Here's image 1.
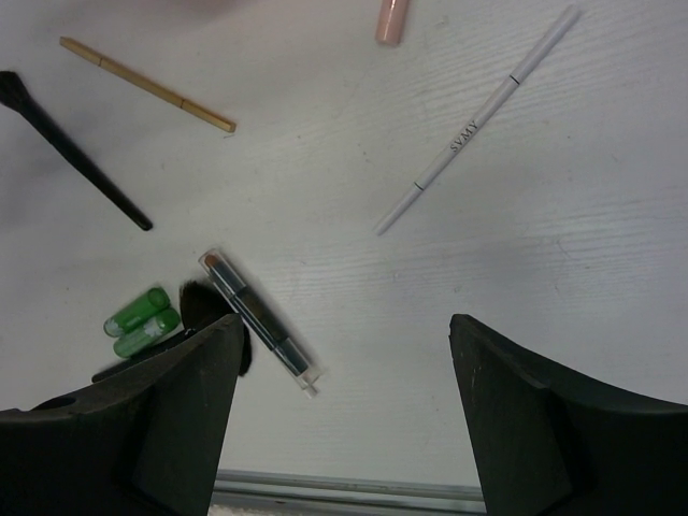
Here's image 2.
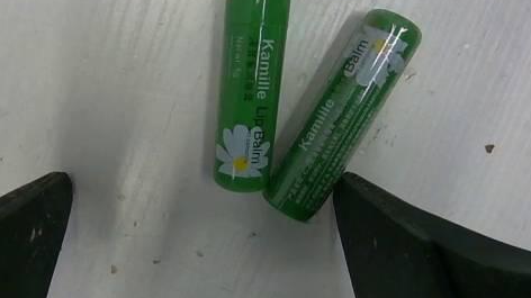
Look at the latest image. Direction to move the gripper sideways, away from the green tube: left.
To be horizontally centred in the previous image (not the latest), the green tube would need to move right.
